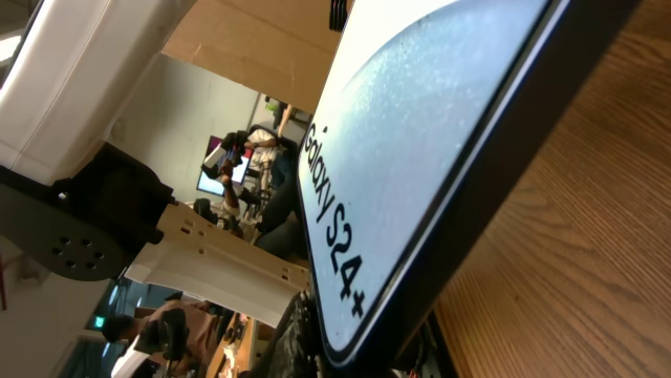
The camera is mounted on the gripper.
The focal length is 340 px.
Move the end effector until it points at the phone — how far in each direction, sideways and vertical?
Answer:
right 15 mm, up 66 mm
